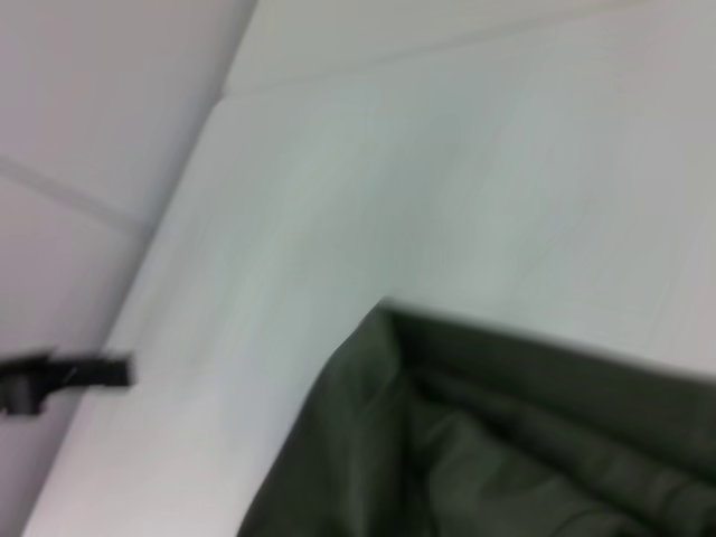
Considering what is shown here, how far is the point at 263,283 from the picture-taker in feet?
2.039

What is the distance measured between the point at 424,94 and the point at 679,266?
0.284m

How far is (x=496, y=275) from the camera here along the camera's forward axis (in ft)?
1.404

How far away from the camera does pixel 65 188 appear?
79.8 cm

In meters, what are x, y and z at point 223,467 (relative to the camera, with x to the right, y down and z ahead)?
(-0.114, 0.158, 0.551)

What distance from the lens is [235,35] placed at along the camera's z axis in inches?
36.32

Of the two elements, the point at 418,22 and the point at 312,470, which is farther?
the point at 418,22

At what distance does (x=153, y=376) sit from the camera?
69.6 cm

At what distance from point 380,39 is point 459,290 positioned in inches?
12.42

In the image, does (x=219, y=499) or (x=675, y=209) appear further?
(x=219, y=499)

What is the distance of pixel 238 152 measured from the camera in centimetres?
77.1

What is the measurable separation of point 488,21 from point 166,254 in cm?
45.4

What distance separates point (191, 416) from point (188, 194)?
1.029ft

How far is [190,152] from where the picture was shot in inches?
35.01

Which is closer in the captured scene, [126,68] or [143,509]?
[143,509]

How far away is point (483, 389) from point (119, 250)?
0.602m

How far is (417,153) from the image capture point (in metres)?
0.538

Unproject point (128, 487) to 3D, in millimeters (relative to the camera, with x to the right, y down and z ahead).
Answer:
(-222, 203, 644)

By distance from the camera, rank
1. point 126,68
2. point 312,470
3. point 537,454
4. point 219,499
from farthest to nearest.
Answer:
1. point 126,68
2. point 219,499
3. point 312,470
4. point 537,454

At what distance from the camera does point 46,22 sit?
2.519 ft

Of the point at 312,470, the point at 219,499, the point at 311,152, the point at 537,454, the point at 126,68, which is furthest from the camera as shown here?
the point at 126,68

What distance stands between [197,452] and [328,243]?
212 mm

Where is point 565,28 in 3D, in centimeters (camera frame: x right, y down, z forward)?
(14.1, -17.0, 47.9)
